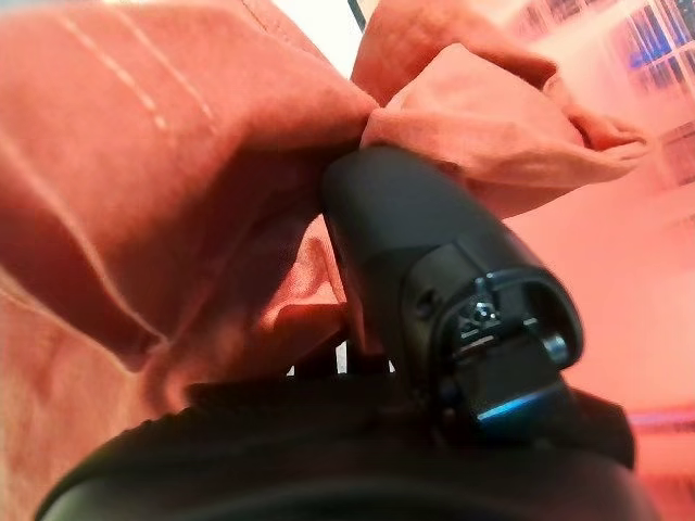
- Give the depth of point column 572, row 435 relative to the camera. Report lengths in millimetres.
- ~52 mm
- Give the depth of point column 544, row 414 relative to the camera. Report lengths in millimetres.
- ~51 mm
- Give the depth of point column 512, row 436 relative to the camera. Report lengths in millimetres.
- ~51 mm
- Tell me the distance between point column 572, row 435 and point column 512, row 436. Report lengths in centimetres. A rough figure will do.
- ~1 cm
